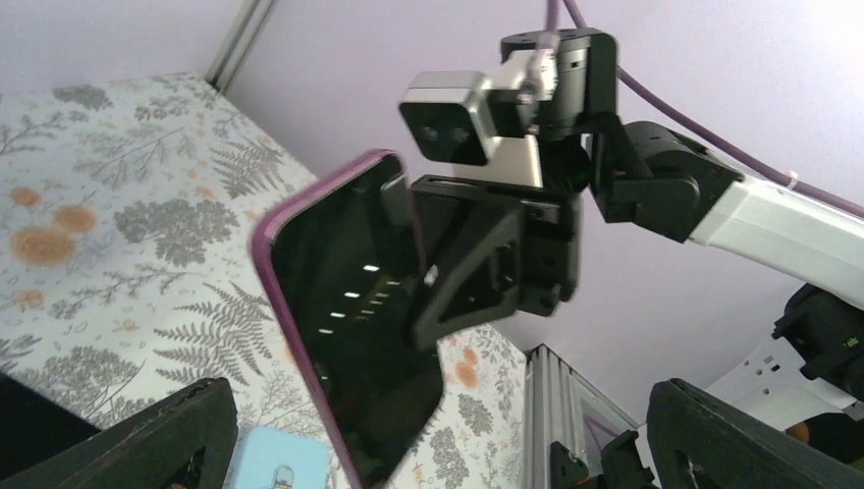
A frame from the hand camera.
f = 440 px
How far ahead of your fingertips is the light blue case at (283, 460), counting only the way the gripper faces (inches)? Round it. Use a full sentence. The forward distance from the fingertips along the gripper's axis to the light blue case at (283, 460) is 7 in.
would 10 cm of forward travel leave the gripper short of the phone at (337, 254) No.
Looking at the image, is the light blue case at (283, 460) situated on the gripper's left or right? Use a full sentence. In this image, the light blue case at (283, 460) sits on the gripper's left.
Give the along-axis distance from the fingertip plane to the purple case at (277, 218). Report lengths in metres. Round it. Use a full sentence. The fingertips would come level with the purple case at (277, 218) after a forward move of 0.05 m.
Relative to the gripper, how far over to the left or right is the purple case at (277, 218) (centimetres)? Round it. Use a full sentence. Measured sideways from the fingers, the position of the purple case at (277, 218) is 5 cm to the left.
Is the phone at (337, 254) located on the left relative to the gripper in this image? Yes.
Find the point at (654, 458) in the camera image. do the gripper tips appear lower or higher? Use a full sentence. The gripper tips are higher in the camera image.
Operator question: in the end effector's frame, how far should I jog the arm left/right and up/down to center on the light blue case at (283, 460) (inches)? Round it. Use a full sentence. The in-plane displacement from the gripper axis to the light blue case at (283, 460) amounts to 5 in to the left and 10 in down.
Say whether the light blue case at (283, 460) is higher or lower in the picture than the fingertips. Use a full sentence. In the picture, the light blue case at (283, 460) appears lower than the fingertips.
